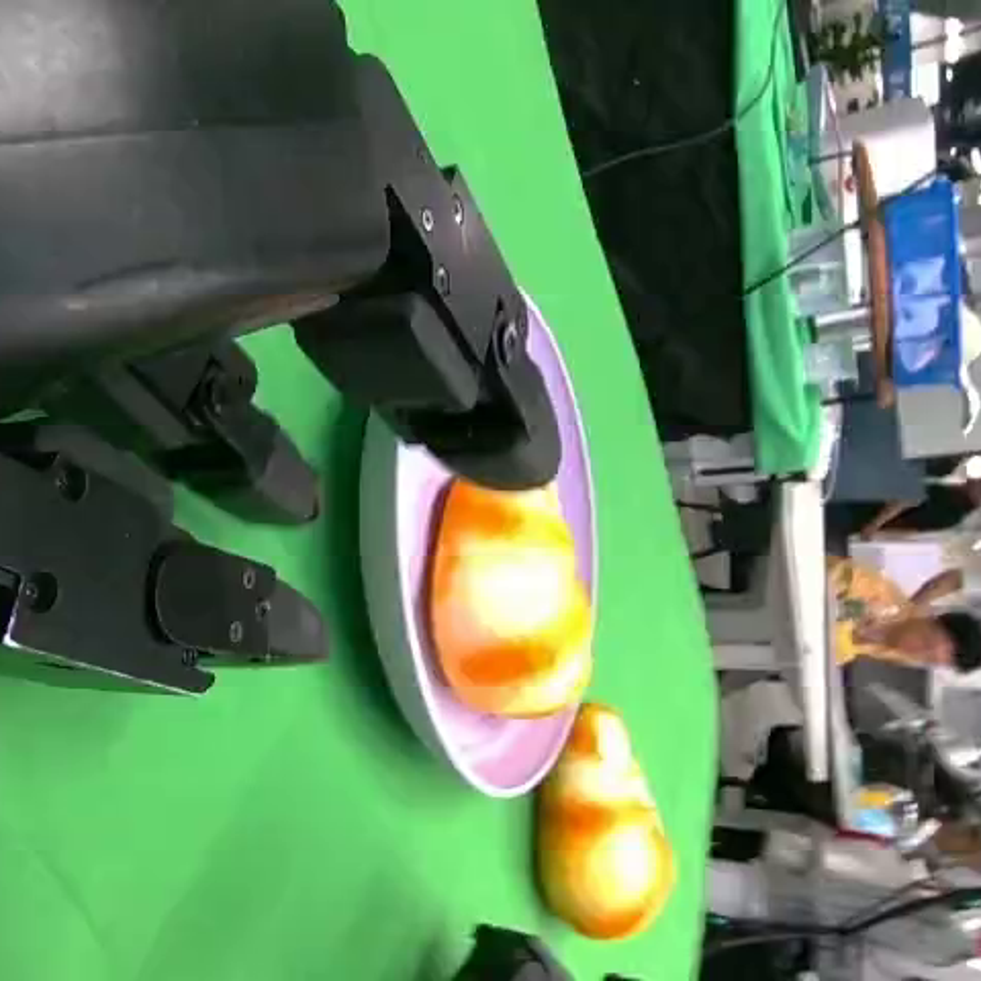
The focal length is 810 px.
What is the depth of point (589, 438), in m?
0.487
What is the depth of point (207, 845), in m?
0.191
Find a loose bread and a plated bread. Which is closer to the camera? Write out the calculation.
Loose bread: pixel (603, 838), depth ≈ 34.6 cm
Plated bread: pixel (507, 593), depth ≈ 27.1 cm
Compare the depths: 27.1 < 34.6
Answer: plated bread
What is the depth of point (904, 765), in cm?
258.9
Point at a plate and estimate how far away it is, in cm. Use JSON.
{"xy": [391, 616], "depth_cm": 23.1}
